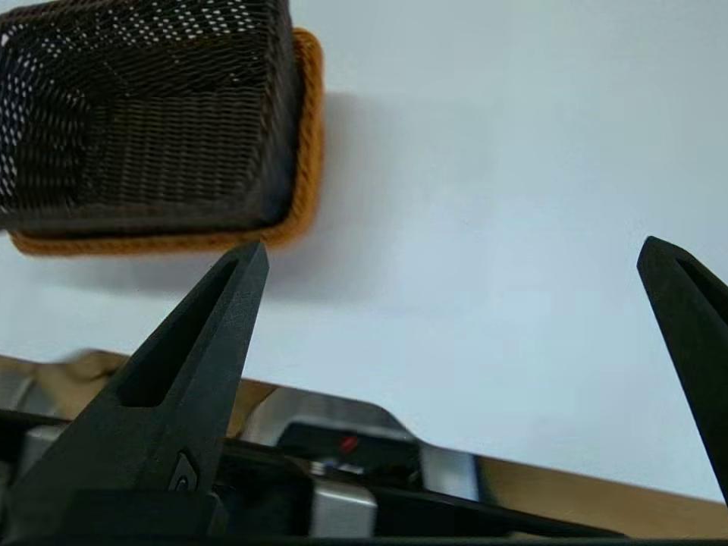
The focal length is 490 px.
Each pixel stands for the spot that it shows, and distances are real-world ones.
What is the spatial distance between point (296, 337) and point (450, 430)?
18.8 cm

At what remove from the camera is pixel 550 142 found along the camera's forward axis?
1.614ft

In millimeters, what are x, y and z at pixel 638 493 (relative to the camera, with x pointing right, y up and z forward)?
(227, -183, 384)

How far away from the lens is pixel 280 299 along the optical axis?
0.550 meters

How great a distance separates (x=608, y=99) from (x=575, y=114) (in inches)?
1.42

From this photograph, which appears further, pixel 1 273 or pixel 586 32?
pixel 1 273

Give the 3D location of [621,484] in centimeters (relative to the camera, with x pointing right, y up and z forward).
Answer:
(21.5, -17.7, 39.0)

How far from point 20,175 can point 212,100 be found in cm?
20.5

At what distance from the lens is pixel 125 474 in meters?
0.070

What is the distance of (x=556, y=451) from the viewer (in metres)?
0.427

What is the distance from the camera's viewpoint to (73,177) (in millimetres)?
576

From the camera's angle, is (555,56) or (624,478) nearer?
(624,478)

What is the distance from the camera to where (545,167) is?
48.8cm

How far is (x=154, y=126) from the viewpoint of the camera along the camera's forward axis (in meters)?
0.574

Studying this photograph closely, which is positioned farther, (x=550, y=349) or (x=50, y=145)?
(x=50, y=145)

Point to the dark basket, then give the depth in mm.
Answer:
(125, 130), 585 mm

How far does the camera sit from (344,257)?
0.537m

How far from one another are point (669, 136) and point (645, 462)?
0.309 metres
